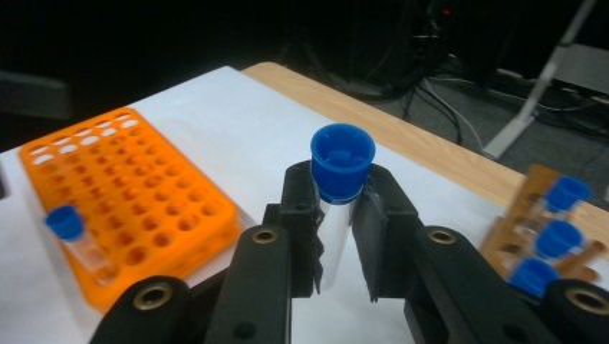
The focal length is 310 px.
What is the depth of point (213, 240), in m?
0.259
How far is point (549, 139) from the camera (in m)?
1.425
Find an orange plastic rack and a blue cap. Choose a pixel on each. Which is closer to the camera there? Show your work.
Orange plastic rack: at (107, 168), depth ≈ 31.0 cm
Blue cap: at (343, 148), depth ≈ 7.6 cm
Compare the depths: 7.6 < 31.0
Closer: blue cap
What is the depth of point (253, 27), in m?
1.412
